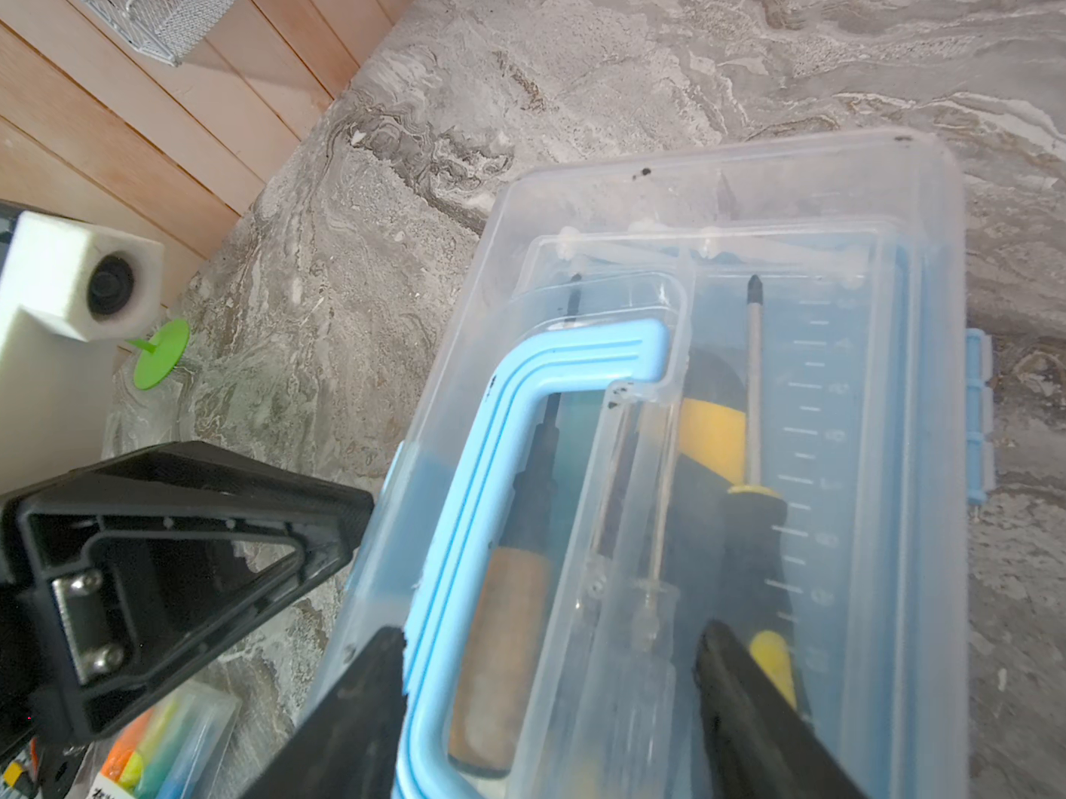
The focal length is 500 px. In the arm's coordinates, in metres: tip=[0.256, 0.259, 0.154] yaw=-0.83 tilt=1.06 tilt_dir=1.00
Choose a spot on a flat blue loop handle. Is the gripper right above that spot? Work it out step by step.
Flat blue loop handle: at (565, 352)
Spot straight below the gripper: (691, 665)
Error right in the image ≈ 0.000 m
Error up in the image ≈ 0.070 m
Image right, in the arm's axes = (cos(yaw), sin(yaw)) = (cos(-0.83), sin(-0.83)) = (0.675, -0.738)
Image up, in the arm's axes = (-sin(yaw), cos(yaw)) = (0.738, 0.675)
Move = error right * image right + error up * image up = 0.000 * (0.675, -0.738) + 0.070 * (0.738, 0.675) = (0.052, 0.047) m
Goal = tip + move = (0.256, 0.259) + (0.052, 0.047) = (0.308, 0.306) m
Length of the move = sqrt(0.052^2 + 0.047^2) = 0.070 m
Lined up (within 0.02 m)? 0.070 >= 0.02, so no
